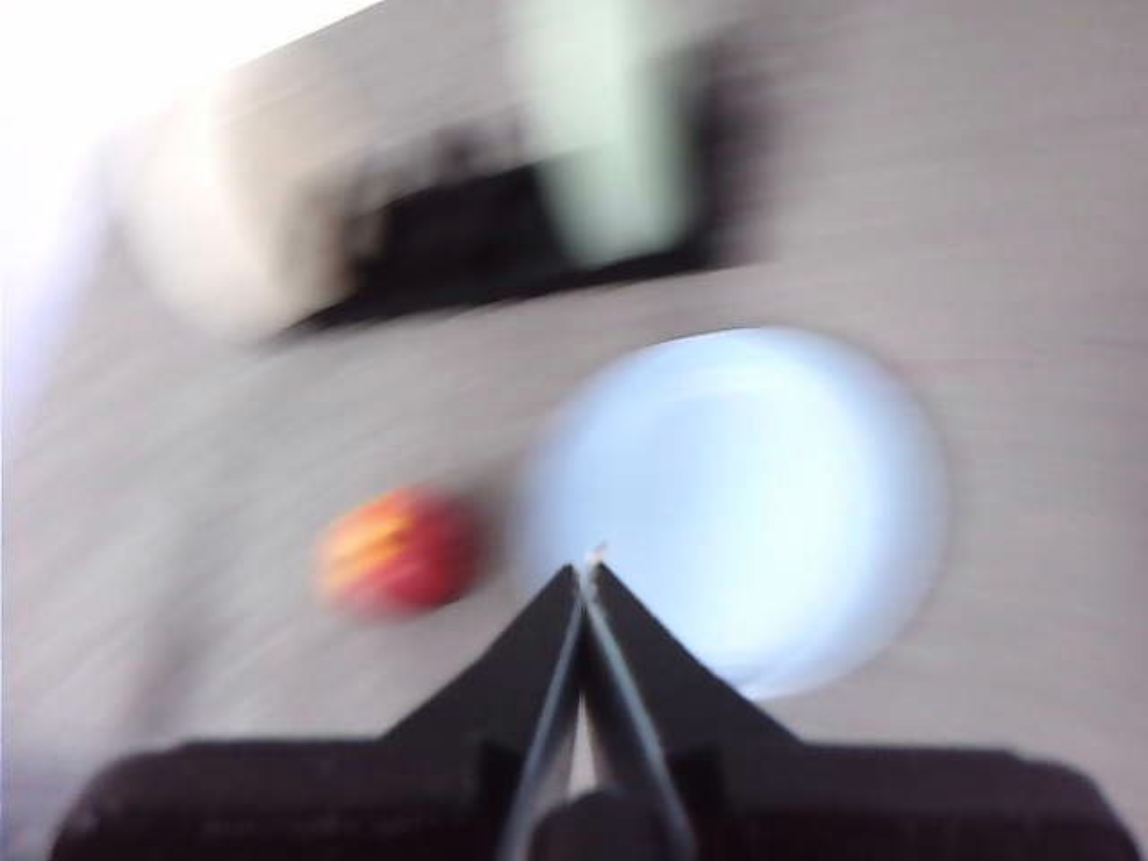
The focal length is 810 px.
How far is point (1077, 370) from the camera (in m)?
0.377
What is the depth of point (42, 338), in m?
0.934
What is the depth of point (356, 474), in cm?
58.6
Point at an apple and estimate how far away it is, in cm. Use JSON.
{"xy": [400, 553], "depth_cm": 45.0}
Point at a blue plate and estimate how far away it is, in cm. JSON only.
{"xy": [736, 501], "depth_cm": 43.2}
